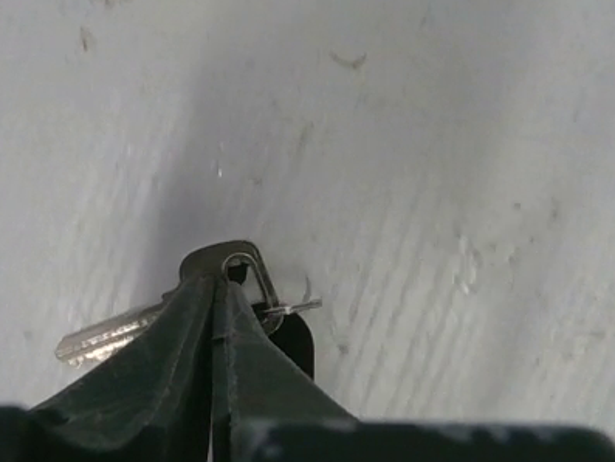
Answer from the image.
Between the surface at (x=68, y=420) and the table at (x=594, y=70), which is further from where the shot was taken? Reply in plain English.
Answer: the table at (x=594, y=70)
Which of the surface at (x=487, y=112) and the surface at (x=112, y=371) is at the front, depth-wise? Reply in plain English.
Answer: the surface at (x=112, y=371)
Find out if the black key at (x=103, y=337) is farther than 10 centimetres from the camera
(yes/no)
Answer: yes
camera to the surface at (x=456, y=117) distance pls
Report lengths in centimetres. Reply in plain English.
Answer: 15.4 centimetres.
